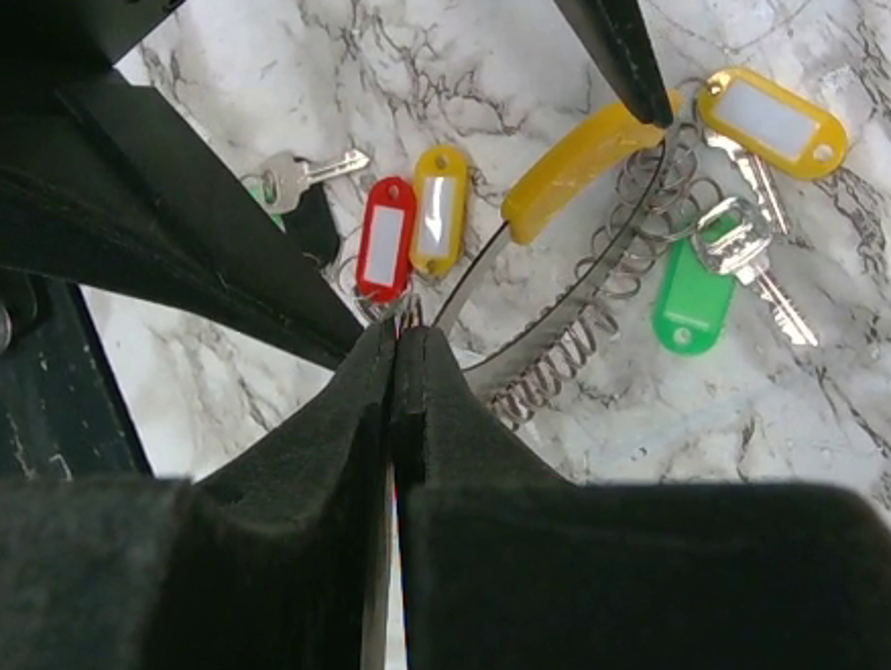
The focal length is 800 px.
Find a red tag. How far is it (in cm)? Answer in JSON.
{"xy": [385, 239], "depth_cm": 30.9}
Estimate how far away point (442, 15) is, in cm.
30.8
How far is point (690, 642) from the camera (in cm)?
3.0
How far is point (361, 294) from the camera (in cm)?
31.6
